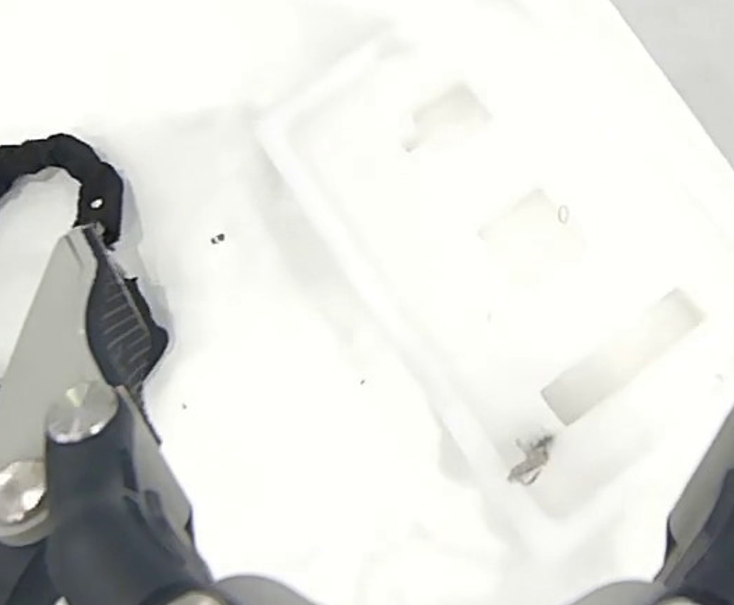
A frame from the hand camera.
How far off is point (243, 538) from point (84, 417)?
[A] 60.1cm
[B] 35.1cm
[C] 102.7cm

[B] 35.1cm

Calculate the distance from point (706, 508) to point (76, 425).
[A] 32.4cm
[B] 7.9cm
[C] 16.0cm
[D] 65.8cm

[B] 7.9cm

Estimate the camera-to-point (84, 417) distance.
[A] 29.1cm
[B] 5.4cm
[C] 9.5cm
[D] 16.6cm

[C] 9.5cm

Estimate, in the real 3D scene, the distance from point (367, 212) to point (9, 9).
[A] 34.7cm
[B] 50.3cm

[A] 34.7cm

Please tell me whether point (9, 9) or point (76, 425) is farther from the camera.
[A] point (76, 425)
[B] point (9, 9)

[B] point (9, 9)

